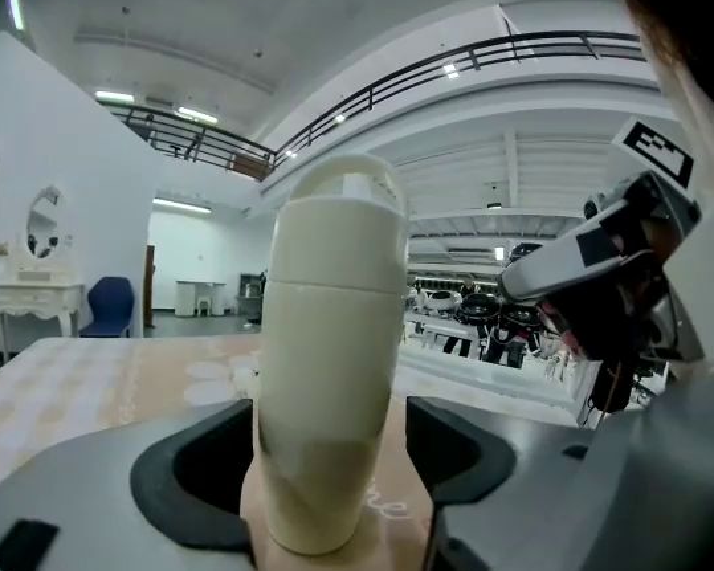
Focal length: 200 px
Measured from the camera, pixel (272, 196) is 3.225 metres away.
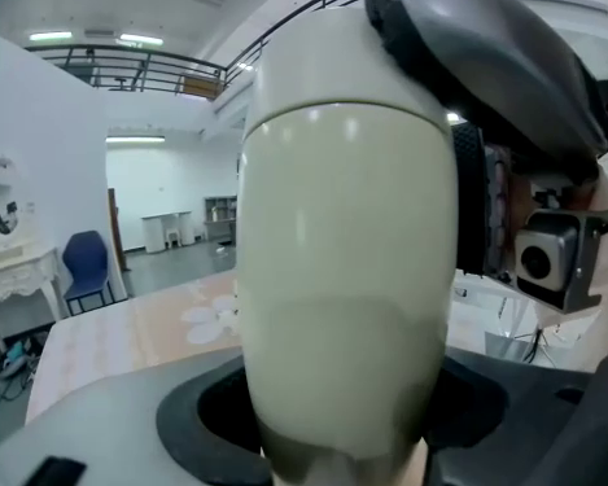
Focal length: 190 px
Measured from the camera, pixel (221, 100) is 2.955 metres away.
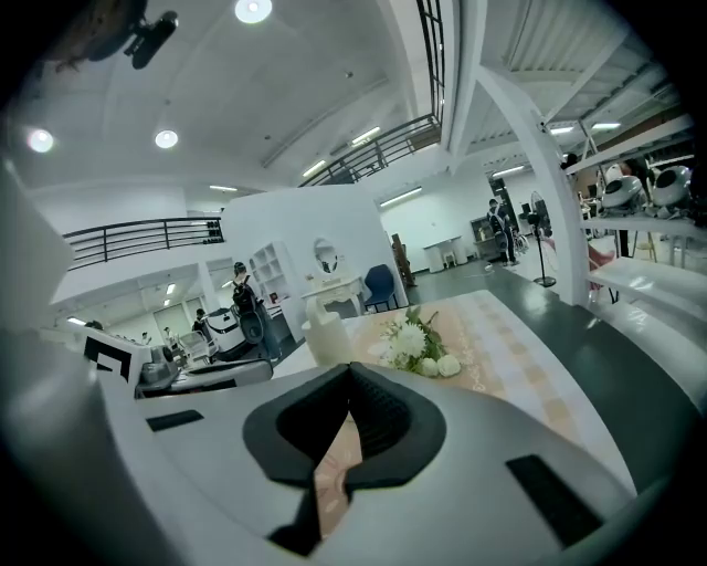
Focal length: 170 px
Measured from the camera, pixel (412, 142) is 3.100 metres away.
